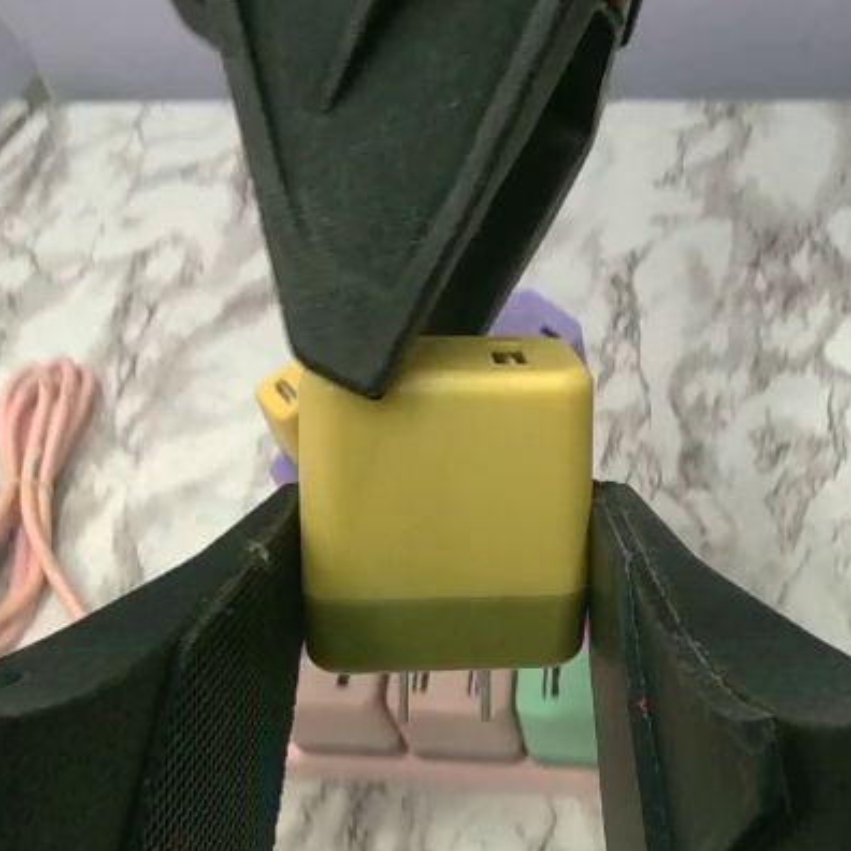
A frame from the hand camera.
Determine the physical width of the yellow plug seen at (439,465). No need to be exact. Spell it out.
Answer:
Four centimetres
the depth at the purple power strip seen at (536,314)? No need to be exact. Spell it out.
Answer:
Forty-six centimetres
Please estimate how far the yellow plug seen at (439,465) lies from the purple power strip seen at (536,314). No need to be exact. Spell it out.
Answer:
Thirty-four centimetres
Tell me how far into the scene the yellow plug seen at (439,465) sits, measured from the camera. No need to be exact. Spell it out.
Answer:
Twelve centimetres
